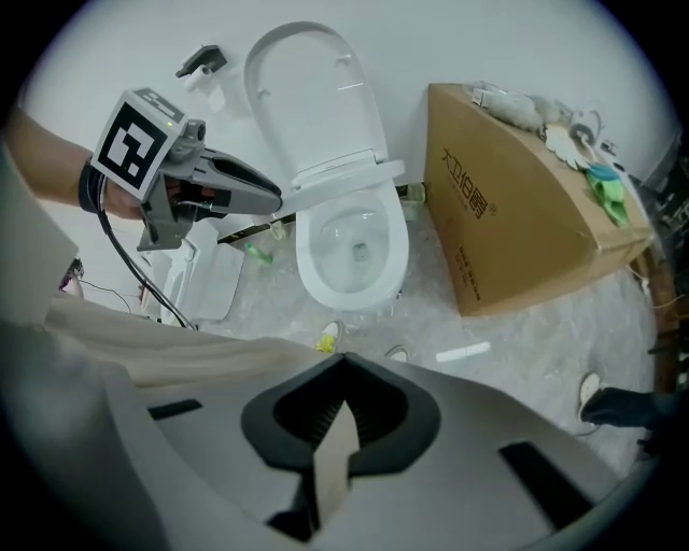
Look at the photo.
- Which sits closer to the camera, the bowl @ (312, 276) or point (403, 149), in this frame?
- The bowl @ (312, 276)
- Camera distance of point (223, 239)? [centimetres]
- Around 126.3 centimetres
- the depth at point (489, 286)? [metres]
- Around 0.416 metres
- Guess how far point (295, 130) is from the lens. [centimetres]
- Around 42.5 centimetres
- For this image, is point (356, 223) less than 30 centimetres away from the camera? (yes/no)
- No
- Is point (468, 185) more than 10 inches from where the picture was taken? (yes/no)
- Yes
